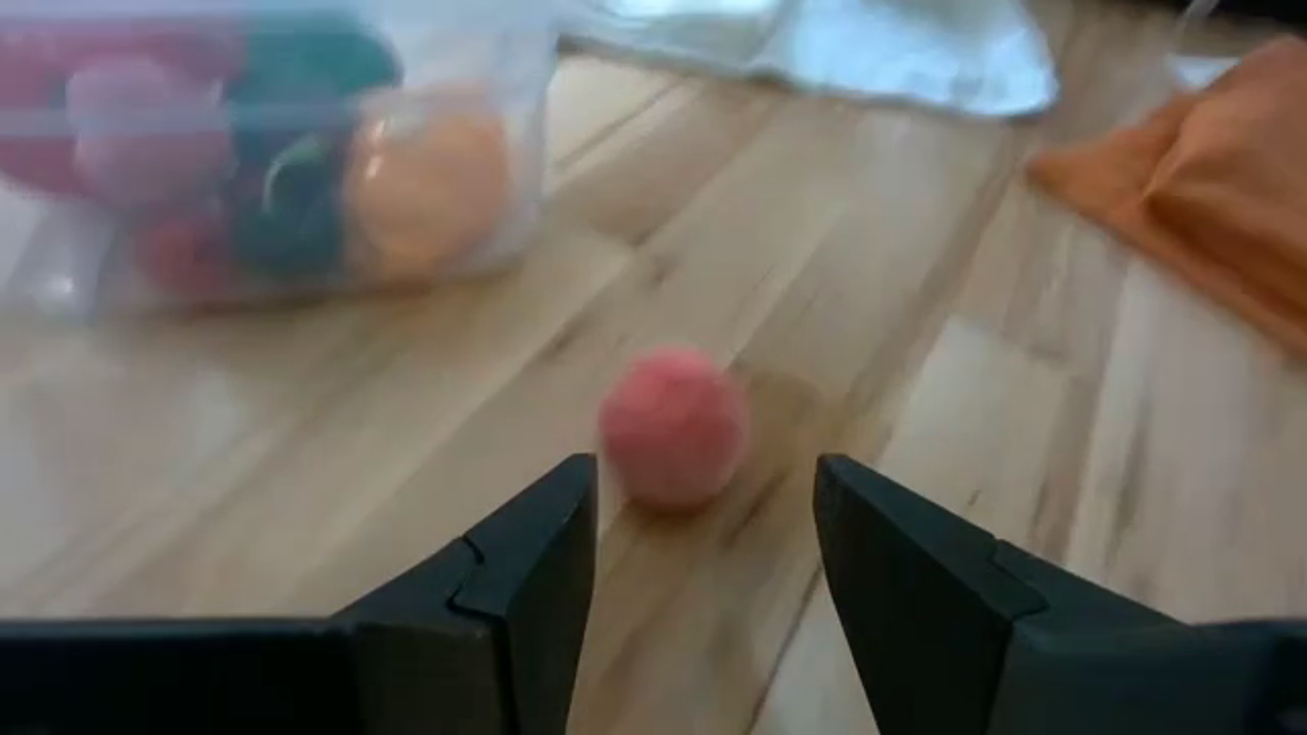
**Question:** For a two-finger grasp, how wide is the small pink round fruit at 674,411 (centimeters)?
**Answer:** About 3.0 centimetres, judging by the image.

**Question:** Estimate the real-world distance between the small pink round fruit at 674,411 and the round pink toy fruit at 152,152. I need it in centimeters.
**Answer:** I'd say 13.2 centimetres.

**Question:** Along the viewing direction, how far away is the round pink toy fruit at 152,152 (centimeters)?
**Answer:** I'd say 14.7 centimetres.

